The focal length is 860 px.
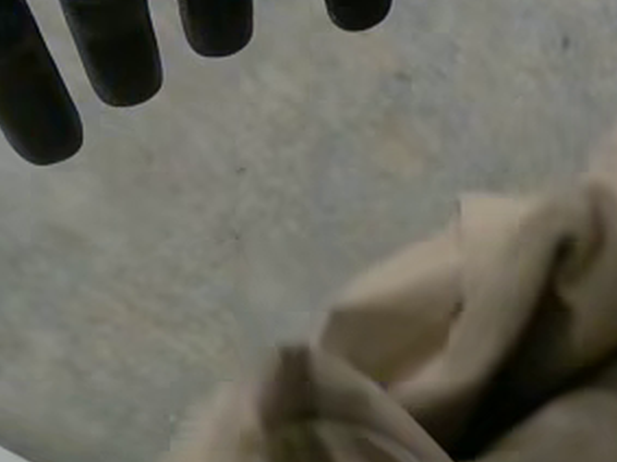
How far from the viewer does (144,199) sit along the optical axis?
0.48 metres

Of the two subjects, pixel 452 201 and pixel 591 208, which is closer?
pixel 591 208

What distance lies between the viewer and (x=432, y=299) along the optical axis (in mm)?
286

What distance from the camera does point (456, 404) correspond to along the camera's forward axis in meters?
0.20

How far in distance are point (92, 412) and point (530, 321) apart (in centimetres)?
33.6

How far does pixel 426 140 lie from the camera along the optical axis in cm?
49.3

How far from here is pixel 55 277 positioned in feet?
1.57

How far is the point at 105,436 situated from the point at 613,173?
1.177 ft

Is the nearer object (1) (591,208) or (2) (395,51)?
(1) (591,208)

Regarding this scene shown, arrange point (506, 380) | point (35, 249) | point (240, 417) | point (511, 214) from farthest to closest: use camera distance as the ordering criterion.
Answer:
point (35, 249), point (511, 214), point (506, 380), point (240, 417)

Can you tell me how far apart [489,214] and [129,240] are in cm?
23.9

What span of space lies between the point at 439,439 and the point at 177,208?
306 mm

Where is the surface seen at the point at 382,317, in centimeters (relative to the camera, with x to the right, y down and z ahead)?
(2.5, 2.9, 28.6)

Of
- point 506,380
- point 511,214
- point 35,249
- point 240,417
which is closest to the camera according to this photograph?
point 240,417

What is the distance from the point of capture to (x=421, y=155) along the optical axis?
1.617 feet

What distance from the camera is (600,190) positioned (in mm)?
201

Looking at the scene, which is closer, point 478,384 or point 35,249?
point 478,384

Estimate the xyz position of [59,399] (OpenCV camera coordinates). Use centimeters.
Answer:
(-13.8, 9.5, 47.9)

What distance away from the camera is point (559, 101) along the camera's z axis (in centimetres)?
49.9

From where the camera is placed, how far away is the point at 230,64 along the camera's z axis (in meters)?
0.48

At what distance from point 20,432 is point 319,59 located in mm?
264

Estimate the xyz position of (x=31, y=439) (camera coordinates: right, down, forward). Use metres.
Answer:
(-0.154, 0.116, 0.479)

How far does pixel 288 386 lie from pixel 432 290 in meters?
0.11
